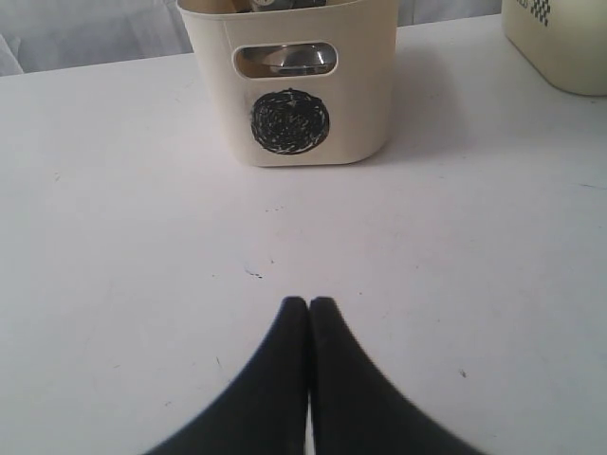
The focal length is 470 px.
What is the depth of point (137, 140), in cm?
50.5
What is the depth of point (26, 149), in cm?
51.8
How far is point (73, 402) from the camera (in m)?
0.269
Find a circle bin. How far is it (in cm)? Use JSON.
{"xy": [298, 80], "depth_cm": 36.3}
